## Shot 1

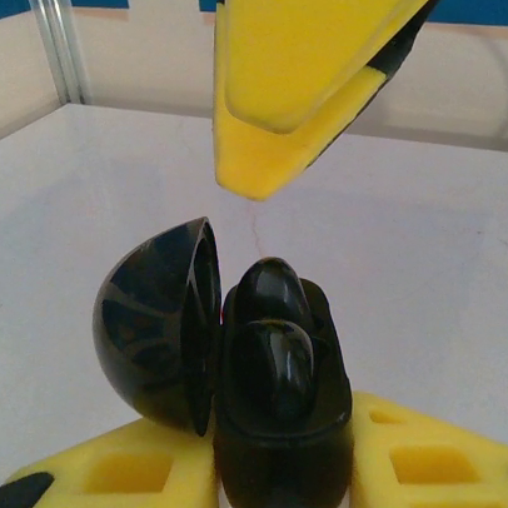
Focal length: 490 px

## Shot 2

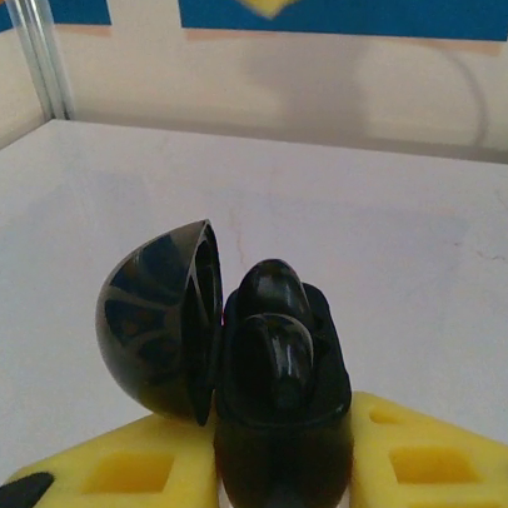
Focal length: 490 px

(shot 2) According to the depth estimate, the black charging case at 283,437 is 0.063 metres from the camera.
